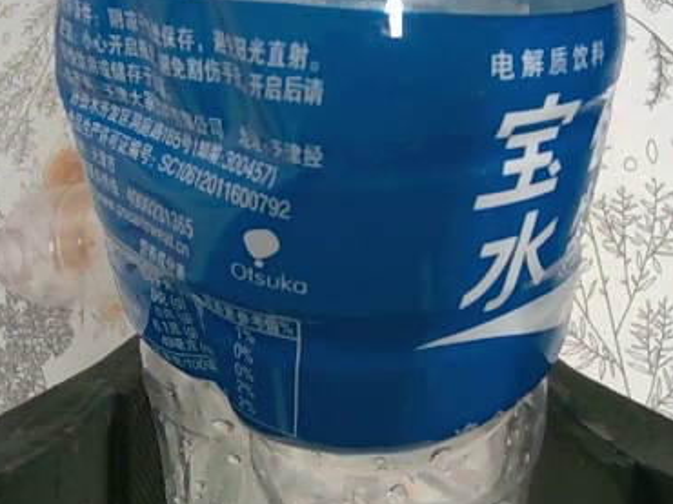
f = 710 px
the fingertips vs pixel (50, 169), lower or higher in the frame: lower
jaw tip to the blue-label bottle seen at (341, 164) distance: 9.5 cm
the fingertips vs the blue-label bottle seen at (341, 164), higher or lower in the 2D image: lower
